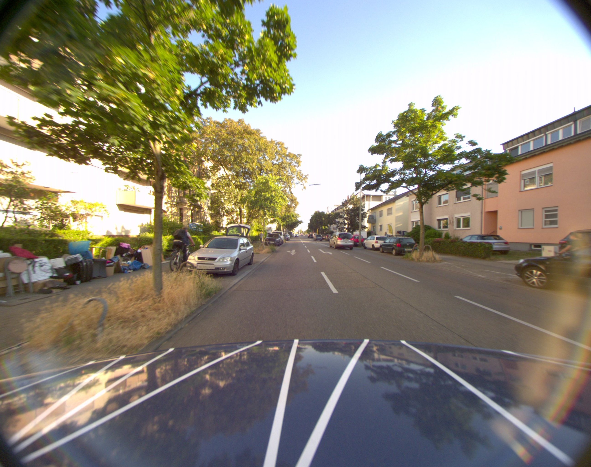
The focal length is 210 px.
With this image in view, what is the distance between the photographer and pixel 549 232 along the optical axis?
15.2 meters

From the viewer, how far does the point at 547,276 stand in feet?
19.2

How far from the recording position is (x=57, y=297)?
202 inches

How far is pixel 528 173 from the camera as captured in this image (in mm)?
16758

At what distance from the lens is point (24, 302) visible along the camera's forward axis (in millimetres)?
4754

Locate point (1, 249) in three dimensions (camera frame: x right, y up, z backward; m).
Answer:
(-6.97, -0.33, -4.90)

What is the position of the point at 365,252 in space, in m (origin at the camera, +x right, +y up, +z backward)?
(6.09, -1.46, -18.30)

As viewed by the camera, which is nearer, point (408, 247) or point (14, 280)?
point (14, 280)

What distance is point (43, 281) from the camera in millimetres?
5213

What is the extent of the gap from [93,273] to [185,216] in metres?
19.7

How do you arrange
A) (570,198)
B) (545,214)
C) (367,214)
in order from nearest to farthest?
1. (570,198)
2. (545,214)
3. (367,214)

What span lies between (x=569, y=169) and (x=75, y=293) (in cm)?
2645

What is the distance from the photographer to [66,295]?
5239 millimetres

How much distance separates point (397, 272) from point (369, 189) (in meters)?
7.25

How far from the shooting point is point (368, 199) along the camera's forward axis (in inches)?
2295

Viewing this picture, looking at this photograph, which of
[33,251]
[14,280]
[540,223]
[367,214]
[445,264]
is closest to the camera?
[14,280]

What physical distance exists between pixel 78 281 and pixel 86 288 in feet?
0.92

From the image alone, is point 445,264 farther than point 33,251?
Yes

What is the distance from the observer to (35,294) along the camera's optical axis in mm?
4909

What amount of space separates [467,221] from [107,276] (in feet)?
107

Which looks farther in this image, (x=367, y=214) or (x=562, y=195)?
(x=367, y=214)

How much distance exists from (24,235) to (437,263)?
1728 cm

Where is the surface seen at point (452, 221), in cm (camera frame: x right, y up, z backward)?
(1863, 176, -2476)
